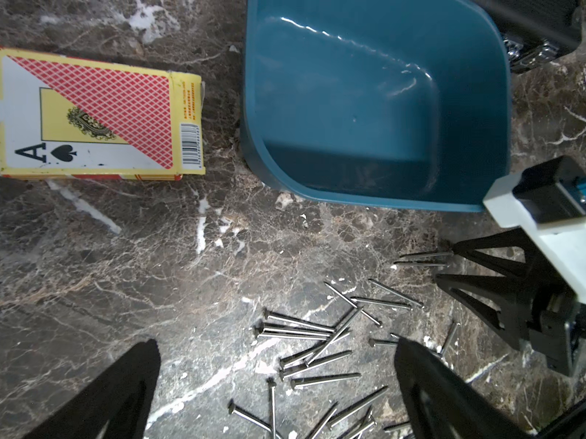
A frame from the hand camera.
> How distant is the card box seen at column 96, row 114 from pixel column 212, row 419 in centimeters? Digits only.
21.3
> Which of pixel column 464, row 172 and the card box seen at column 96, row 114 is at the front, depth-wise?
card box seen at column 96, row 114
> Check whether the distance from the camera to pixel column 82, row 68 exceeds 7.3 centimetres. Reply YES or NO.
YES
